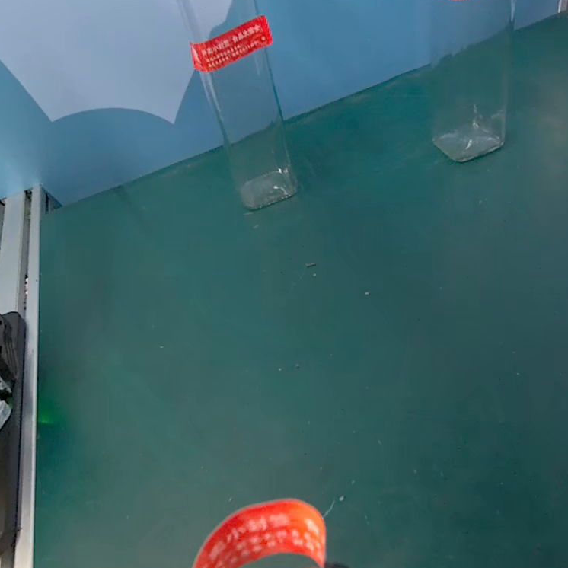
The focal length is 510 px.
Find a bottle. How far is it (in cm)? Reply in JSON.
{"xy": [231, 35], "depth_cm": 38.8}
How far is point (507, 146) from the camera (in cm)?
49.1
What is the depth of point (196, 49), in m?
0.40
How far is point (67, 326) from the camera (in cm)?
42.9
